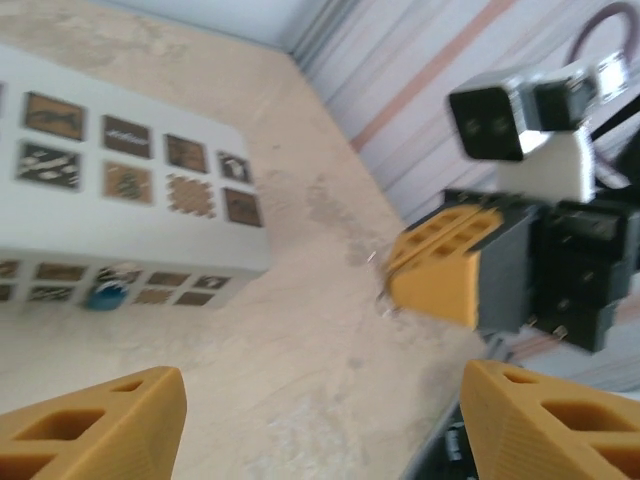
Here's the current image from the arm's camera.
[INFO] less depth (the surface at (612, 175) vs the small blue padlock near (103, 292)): surface at (612, 175)
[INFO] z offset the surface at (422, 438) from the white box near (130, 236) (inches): 7.7
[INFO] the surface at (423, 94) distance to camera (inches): 29.5
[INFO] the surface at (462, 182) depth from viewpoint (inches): 29.0
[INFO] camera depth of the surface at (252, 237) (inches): 13.9
